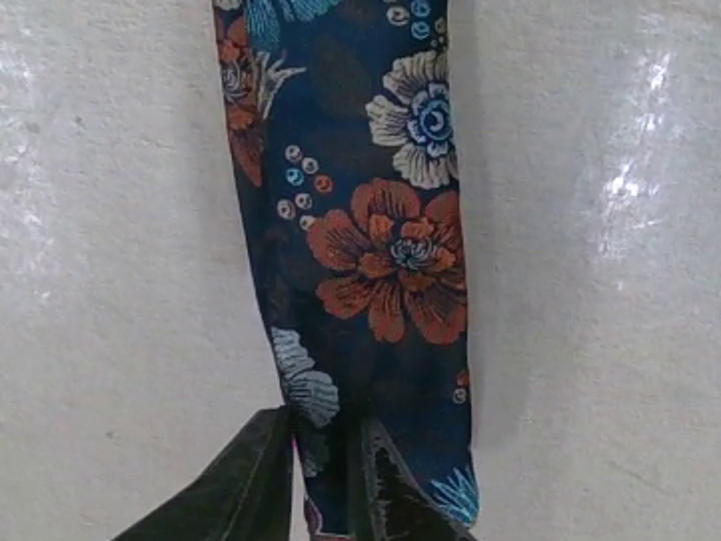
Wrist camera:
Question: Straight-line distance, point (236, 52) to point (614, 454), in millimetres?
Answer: ~119 millimetres

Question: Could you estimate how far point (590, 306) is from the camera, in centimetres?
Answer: Close to 17.0 centimetres.

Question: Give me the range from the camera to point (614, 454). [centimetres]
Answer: It's 18.7 centimetres away.

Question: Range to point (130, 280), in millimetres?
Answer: It's roughly 168 millimetres from the lens.

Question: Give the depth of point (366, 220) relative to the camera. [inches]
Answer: Approximately 5.3 inches.

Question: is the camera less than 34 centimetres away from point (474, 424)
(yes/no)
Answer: Yes

